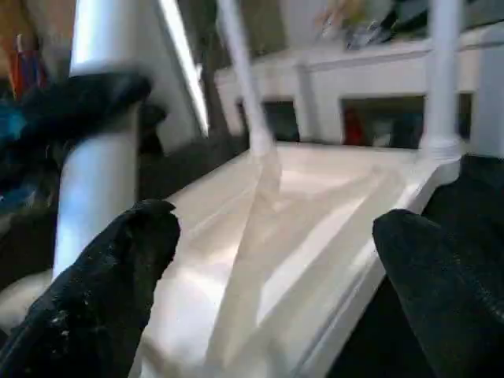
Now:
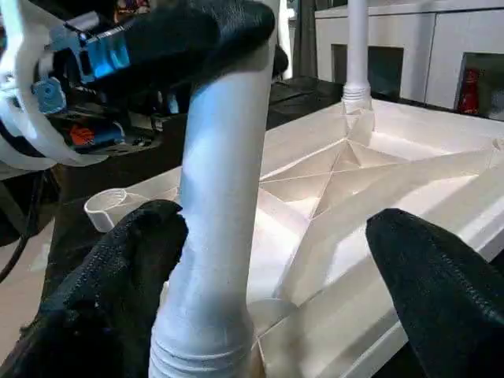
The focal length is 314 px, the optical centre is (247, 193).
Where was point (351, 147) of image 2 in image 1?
[263, 192]
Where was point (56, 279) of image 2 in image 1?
out of view
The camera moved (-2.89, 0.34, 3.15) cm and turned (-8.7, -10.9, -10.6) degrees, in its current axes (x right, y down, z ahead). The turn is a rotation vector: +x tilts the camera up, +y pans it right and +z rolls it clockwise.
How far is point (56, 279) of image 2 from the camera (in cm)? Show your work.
Match in image 1: out of view, so can't triangulate
Depth by eye: about 32.6 cm
